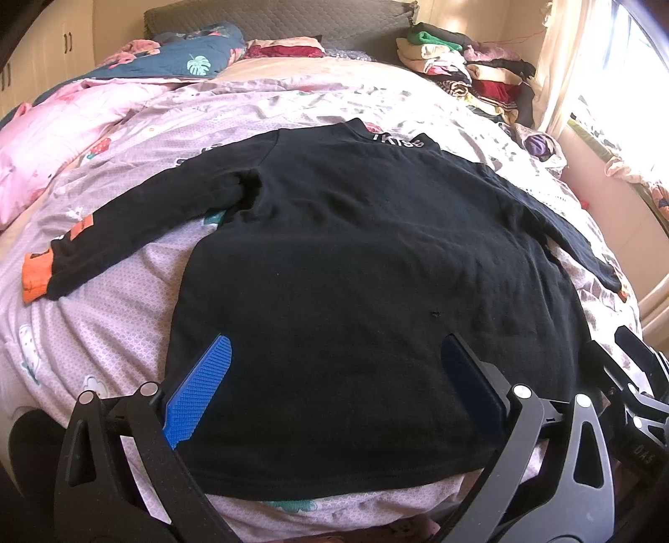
the point at column 219, row 162 distance from lens: 27.6 cm
closer to viewer the point at column 522, row 90 vs the point at column 251, row 224: The point at column 251, row 224
the point at column 345, row 77 z-depth: 81.5 cm
viewer distance to the point at column 290, row 70: 83.7 cm
nearest pick (the point at column 448, row 59, the point at column 176, row 384): The point at column 176, row 384
